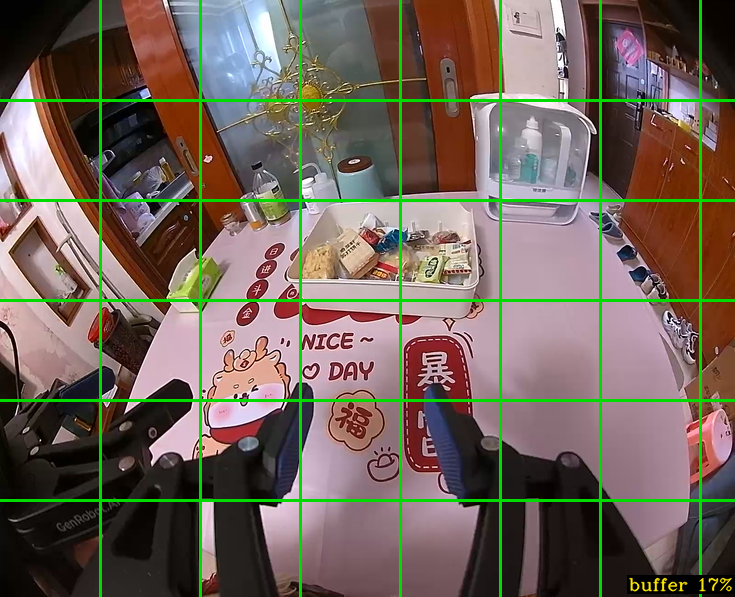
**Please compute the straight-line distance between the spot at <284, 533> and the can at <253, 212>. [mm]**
779 millimeters

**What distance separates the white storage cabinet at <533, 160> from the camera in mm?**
465 millimeters

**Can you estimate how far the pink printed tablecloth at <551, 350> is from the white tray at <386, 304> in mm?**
286 millimeters

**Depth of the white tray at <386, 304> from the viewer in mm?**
461 millimeters

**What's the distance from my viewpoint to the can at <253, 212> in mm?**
732 millimeters

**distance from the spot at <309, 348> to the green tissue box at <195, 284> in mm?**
352 millimeters

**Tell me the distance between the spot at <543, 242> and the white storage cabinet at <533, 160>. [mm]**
188 millimeters

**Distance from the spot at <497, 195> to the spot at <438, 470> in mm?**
546 millimeters

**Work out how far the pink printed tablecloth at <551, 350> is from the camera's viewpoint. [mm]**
379 millimeters

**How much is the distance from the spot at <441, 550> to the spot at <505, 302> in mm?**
404 millimeters

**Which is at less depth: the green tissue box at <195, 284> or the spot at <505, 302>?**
the spot at <505, 302>

